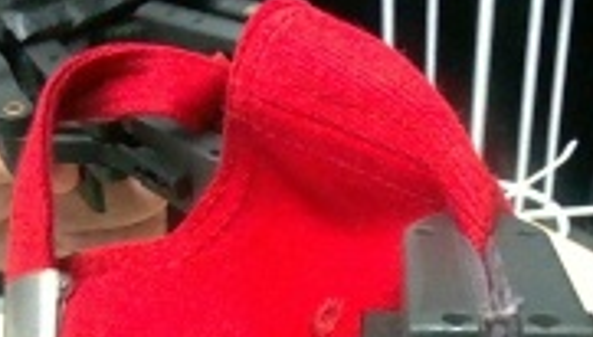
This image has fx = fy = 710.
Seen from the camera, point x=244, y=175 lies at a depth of 15.1 cm.
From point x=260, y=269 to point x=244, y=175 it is 2.0 cm.
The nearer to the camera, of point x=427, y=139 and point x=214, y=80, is point x=427, y=139.
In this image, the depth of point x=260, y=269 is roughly 15.1 cm.
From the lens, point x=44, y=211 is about 15.8 cm away.
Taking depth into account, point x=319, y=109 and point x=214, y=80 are 7.3 cm apart.
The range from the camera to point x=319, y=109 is 13.4 cm.
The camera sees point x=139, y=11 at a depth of 25.0 cm.
